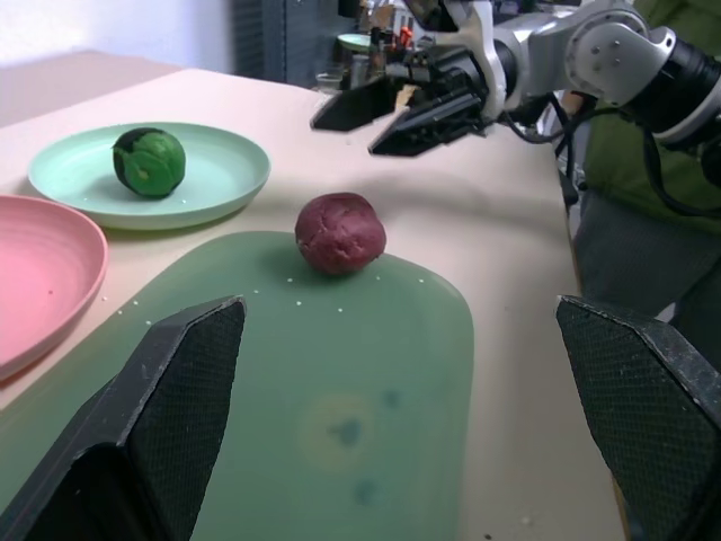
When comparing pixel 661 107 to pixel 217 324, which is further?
pixel 661 107

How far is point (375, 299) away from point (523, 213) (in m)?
0.212

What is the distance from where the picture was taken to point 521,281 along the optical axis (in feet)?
1.105

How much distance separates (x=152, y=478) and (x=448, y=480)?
0.560 feet

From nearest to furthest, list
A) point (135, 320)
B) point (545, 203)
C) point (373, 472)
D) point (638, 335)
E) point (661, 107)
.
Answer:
1. point (638, 335)
2. point (373, 472)
3. point (135, 320)
4. point (661, 107)
5. point (545, 203)

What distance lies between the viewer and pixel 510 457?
215 mm

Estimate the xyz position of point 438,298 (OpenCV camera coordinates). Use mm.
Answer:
(54, 18, 306)

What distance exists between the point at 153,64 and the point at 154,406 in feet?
2.770

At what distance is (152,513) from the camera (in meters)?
0.061

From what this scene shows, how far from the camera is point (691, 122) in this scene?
1.019 feet

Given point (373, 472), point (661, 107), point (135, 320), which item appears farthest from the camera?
point (661, 107)

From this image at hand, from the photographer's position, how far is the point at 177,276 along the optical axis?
0.295 meters

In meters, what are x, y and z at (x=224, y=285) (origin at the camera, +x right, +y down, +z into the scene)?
(-0.089, 0.009, 0.292)

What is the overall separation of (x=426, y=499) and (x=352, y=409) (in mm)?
55

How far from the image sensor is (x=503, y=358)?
269mm

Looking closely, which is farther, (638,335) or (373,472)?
(373,472)

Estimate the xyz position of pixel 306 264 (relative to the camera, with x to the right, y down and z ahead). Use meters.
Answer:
(-0.038, -0.005, 0.320)

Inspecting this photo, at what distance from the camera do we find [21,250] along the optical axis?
29.5cm

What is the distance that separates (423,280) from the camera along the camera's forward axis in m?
0.319

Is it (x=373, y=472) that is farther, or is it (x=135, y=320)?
(x=135, y=320)

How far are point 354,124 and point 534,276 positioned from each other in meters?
0.184

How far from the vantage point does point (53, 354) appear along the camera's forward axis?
0.235 metres
